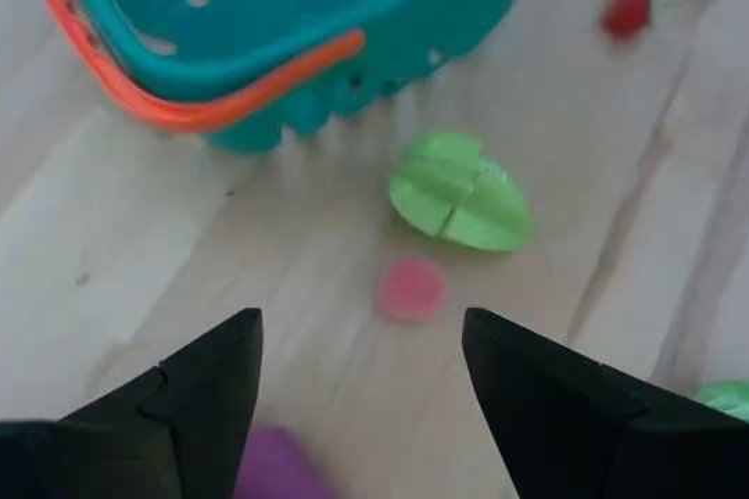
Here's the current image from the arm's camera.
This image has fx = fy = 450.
In the tool frame, what is the left/right and up/down move toward the purple cloth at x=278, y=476?
A: 3.1 centimeters right, 9.6 centimeters up B: 3.1 centimeters left, 9.6 centimeters down C: 3.1 centimeters left, 9.6 centimeters up D: 3.1 centimeters right, 9.6 centimeters down
Answer: B
image from the wrist: is it up or down to get on the small red toy strawberry
A: down B: up
Answer: B
Work out how far left or right the small red toy strawberry is from the claw.
A: 17.3 centimeters left B: 17.3 centimeters right
Answer: B
If the end effector travels 10 centimeters straight along where it's pointed, does it stop short of the small red toy strawberry?
A: Yes B: No
Answer: A
